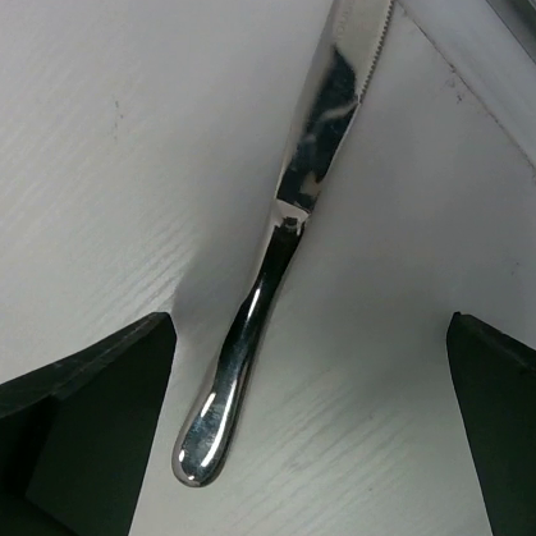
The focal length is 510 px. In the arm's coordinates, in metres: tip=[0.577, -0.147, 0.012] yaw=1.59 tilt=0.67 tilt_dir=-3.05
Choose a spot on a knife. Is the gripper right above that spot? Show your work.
Knife: pixel (351, 45)
Where the gripper would land: (308, 321)
Offset right in the image: about 0.012 m
Offset up in the image: about 0.078 m
Image right, in the arm's axes = (cos(yaw), sin(yaw)) = (cos(1.59), sin(1.59)) = (-0.019, 1.000)
Image up, in the arm's axes = (-sin(yaw), cos(yaw)) = (-1.000, -0.019)
Move = offset right * image right + offset up * image up = 0.012 * (-0.019, 1.000) + 0.078 * (-1.000, -0.019) = (-0.078, 0.011) m
Target = tip + move = (0.577, -0.147) + (-0.078, 0.011) = (0.499, -0.136) m
Distance to move = sqrt((-0.078)^2 + 0.011^2) = 0.079 m
Lined up (within 0.02 m)? 0.079 >= 0.02, so no
